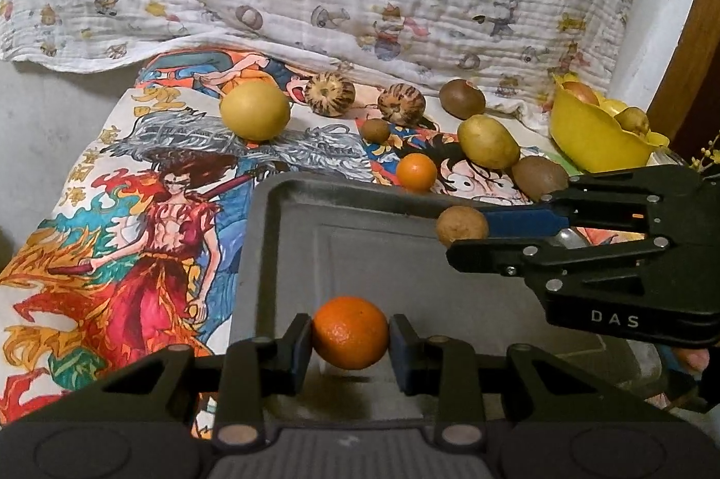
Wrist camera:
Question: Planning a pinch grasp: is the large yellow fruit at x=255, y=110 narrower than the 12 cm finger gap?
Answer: yes

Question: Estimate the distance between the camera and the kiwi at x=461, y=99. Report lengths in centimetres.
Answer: 47.7

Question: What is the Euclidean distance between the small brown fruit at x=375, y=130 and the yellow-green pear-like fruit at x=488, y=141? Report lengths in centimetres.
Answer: 11.9

